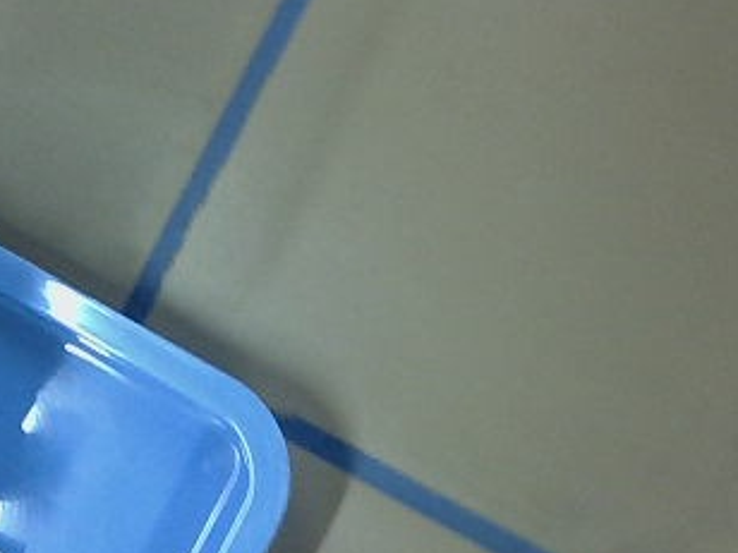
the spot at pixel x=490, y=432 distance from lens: 38.8 cm.
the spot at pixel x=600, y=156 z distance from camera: 38.4 cm.
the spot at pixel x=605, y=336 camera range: 38.3 cm.
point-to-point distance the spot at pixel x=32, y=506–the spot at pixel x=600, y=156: 24.3 cm.
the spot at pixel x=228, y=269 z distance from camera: 40.3 cm.
